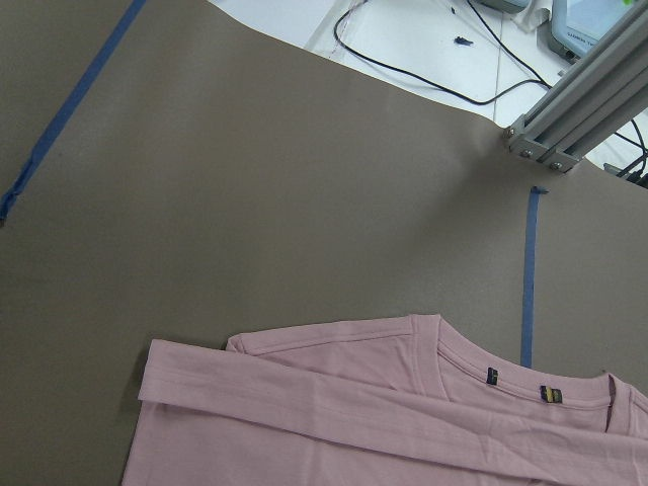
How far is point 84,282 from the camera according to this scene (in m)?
0.31

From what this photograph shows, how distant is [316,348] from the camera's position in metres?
0.33

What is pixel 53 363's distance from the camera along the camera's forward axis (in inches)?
11.19

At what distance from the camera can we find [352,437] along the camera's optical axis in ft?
1.03

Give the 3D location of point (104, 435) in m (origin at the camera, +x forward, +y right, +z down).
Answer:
(0.276, -0.129, 0.112)

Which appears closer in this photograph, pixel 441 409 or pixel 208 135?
pixel 441 409

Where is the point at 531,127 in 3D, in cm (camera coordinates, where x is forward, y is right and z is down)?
(42.9, 18.8, -10.8)

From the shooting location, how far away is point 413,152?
43.0 centimetres

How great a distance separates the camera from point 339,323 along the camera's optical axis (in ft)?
1.13

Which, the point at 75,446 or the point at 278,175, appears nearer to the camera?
the point at 75,446

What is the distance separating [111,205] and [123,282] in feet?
0.20

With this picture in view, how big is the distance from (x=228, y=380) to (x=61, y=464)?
0.10 meters

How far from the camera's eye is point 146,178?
350mm

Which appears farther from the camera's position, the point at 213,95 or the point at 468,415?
the point at 213,95

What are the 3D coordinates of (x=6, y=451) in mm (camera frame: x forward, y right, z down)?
(261, -177, 115)

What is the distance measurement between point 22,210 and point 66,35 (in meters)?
0.16

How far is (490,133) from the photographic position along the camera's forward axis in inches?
18.30

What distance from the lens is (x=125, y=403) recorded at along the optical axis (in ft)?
0.94

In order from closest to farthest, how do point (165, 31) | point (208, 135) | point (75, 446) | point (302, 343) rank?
point (75, 446)
point (302, 343)
point (208, 135)
point (165, 31)

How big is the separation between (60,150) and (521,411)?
0.39 m

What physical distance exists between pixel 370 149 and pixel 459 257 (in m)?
0.12

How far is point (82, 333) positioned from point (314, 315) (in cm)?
15.2

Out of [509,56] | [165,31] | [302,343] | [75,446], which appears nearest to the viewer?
[75,446]
